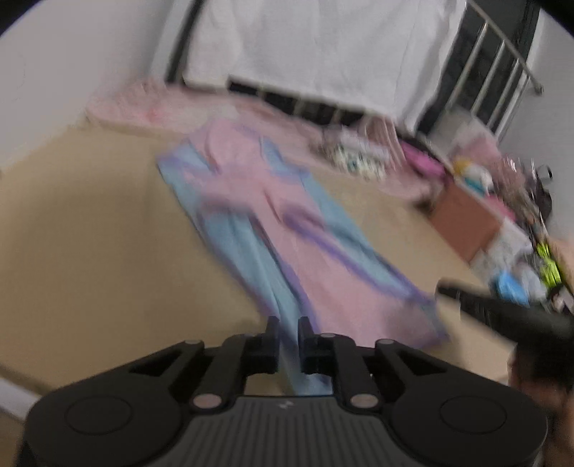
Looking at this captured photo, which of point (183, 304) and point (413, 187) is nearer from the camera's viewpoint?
point (183, 304)

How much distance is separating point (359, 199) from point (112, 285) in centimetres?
46.1

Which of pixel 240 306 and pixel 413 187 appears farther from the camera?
pixel 413 187

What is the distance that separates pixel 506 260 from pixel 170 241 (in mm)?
601

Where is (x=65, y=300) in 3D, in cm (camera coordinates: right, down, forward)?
(-15.4, 2.8, 13.5)

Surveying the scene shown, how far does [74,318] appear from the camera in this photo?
131mm

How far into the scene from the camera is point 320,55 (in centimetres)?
60.2

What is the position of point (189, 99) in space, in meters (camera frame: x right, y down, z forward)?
(-0.252, -0.412, 0.565)

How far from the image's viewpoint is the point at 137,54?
493mm

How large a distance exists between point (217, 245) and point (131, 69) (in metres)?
0.708

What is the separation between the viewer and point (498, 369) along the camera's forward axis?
252 mm

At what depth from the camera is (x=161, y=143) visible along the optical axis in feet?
1.273

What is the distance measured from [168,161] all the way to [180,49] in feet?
2.107

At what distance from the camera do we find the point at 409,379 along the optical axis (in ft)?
0.217

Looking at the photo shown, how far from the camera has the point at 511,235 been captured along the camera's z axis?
411 millimetres

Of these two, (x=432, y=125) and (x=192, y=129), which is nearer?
(x=192, y=129)

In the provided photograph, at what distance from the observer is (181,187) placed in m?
0.291

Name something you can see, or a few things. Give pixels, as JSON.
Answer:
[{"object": "metal rail", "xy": [495, 62]}]
